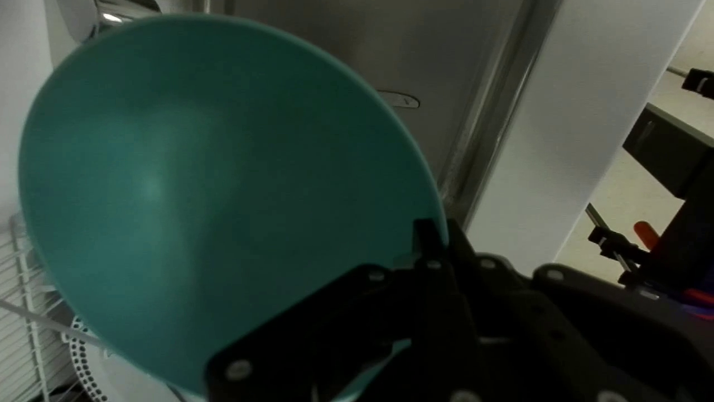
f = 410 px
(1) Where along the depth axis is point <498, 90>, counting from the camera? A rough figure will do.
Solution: 47 cm
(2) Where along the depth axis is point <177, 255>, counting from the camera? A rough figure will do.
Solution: 22 cm
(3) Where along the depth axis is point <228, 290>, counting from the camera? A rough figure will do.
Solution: 23 cm
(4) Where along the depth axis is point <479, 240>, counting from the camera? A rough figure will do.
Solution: 45 cm
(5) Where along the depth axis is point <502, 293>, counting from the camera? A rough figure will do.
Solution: 11 cm
